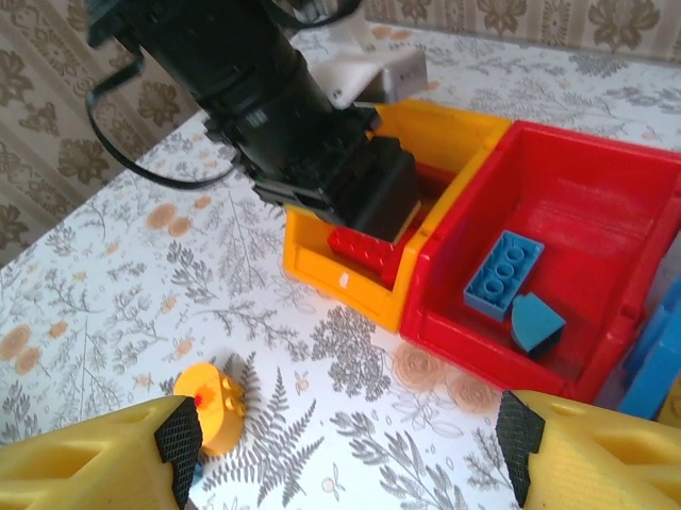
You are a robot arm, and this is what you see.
Of two statements, 'the red bin @ (x=479, y=345) is left of the centre' and 'the red bin @ (x=479, y=345) is right of the centre', which is false, the first or the second? the first
Turn this picture through a half turn: is the red bin @ (x=479, y=345) then on the left or right of it? left
